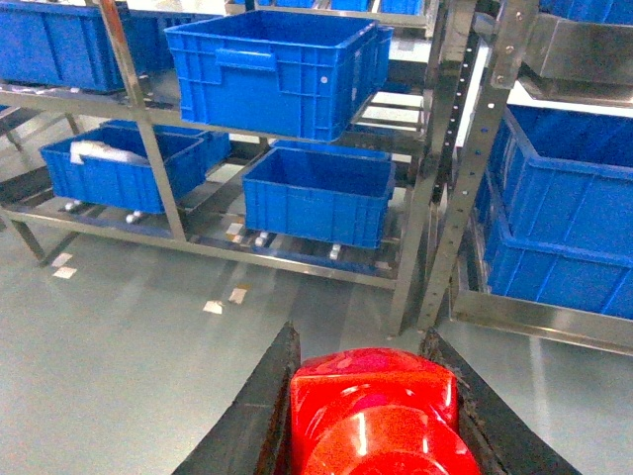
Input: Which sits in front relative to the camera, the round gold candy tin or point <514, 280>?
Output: I can't spot any round gold candy tin.
